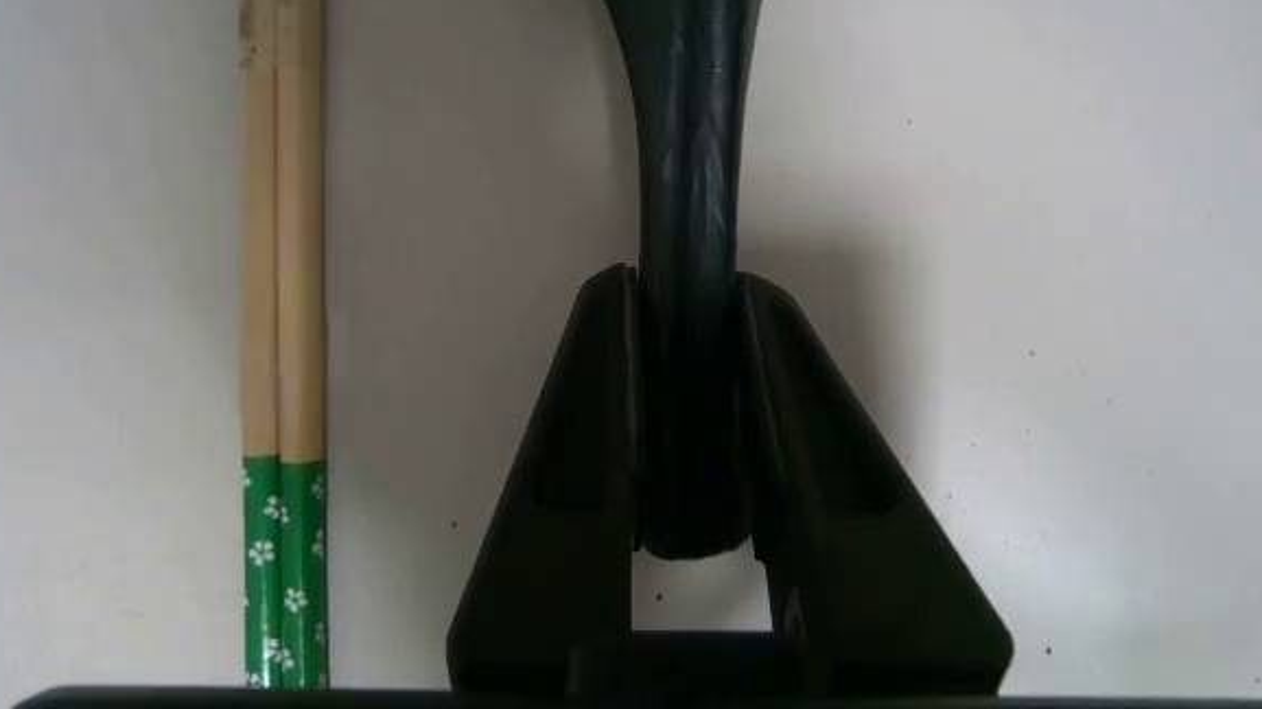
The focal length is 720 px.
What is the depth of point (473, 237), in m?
0.120
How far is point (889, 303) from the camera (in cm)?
12.5
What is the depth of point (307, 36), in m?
0.115
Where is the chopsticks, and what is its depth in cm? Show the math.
Pixel: (281, 250)
Edges: (247, 304), (325, 303)
Size in pixels = √((325 - 247)² + (304 - 303)²) = 78 px
Real size ≈ 1.2 cm
Depth = focal length × real size / size in pixels = 720 × 1.2 / 78 = 11.1 cm
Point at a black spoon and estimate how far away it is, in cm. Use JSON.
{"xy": [681, 141], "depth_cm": 10.5}
